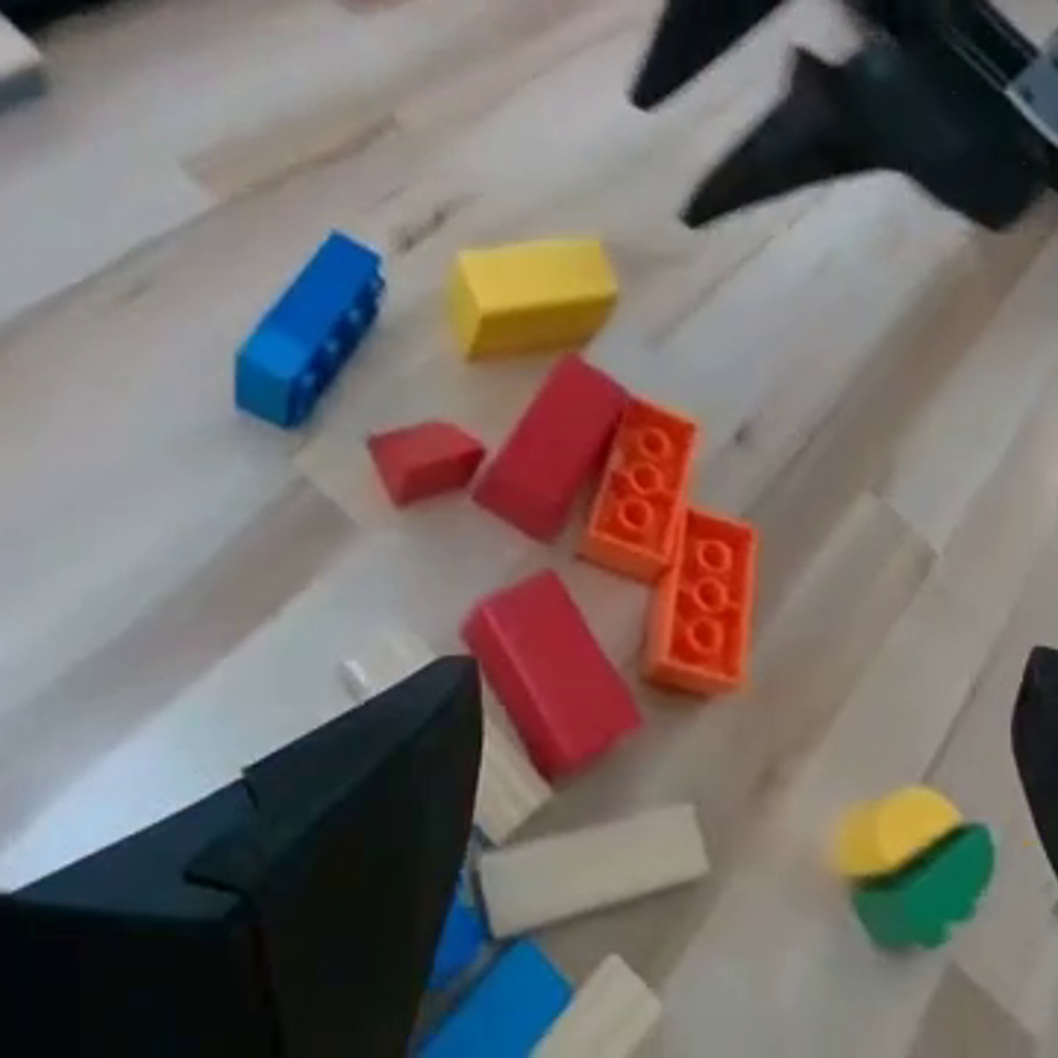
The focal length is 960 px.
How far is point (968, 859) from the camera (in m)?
0.34
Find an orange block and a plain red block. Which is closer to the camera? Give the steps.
Orange block: at (630, 542), depth ≈ 35.2 cm
Plain red block: at (559, 686), depth ≈ 30.6 cm
Depths: 30.6 < 35.2
Closer to the camera: plain red block
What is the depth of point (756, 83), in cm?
51.8
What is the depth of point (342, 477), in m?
0.34
